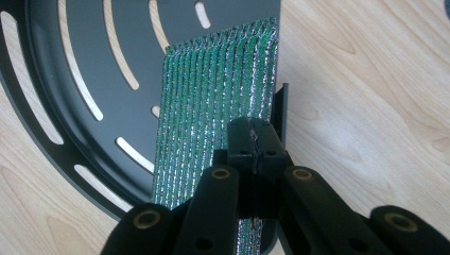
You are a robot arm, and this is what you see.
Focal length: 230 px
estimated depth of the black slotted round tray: 194 mm
